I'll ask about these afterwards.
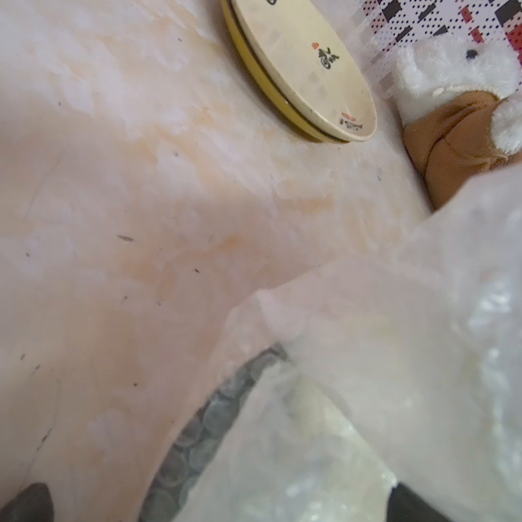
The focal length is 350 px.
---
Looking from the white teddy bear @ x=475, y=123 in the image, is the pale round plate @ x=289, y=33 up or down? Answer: up
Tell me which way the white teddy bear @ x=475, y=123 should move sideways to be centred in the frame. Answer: left
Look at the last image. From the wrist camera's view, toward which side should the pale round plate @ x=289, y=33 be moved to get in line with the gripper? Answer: left
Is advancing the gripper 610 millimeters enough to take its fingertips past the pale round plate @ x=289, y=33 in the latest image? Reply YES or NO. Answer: YES
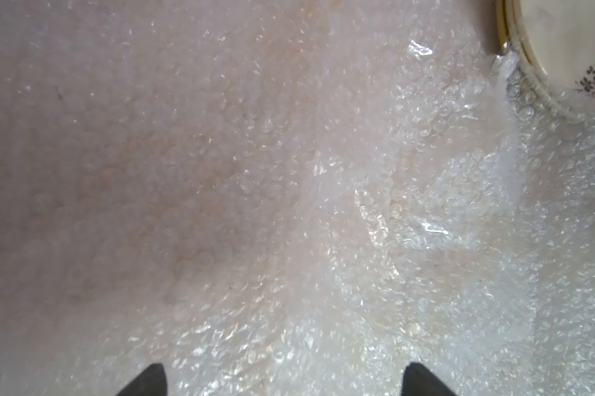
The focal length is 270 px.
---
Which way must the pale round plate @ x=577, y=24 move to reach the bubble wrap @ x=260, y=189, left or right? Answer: left
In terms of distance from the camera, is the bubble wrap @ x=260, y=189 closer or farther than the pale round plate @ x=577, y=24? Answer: closer
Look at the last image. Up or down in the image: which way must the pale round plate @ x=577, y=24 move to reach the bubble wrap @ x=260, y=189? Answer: down
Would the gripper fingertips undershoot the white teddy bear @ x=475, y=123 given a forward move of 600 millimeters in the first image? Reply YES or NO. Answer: NO
